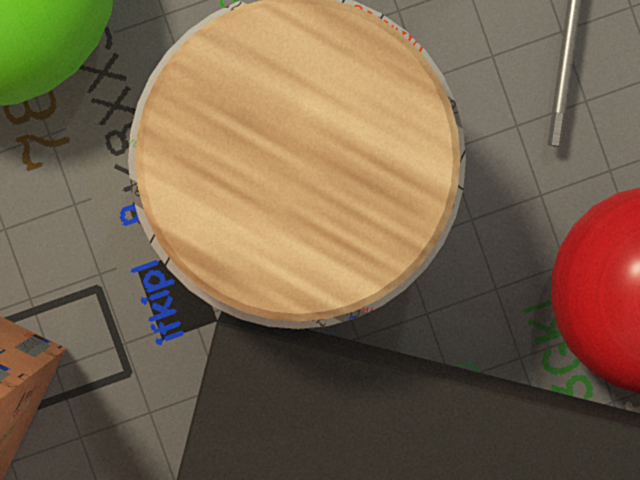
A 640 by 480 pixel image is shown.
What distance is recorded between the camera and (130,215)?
1.598 feet

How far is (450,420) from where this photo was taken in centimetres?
44.0

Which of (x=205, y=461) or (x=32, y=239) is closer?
(x=205, y=461)

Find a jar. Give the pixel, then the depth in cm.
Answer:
(296, 160), 38.4 cm

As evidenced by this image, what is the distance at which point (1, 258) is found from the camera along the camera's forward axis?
19.15 inches

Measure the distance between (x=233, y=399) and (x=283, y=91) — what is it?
98 millimetres

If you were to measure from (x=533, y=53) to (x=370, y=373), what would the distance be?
11.7cm

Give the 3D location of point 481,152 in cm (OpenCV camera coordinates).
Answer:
(4.9, -2.7, 48.9)

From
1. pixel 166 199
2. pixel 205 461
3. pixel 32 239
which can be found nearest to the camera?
pixel 166 199

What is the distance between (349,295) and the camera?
0.385m

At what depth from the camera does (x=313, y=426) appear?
17.30 inches

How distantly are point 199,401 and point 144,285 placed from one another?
0.061 meters

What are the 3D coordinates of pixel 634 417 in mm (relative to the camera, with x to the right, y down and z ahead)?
(92, 52, 472)

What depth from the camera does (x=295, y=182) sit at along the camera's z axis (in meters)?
0.384

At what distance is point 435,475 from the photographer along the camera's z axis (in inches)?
17.35

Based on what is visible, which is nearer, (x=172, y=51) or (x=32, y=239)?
(x=172, y=51)

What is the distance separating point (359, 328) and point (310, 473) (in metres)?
0.064

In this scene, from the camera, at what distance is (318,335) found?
47.6cm
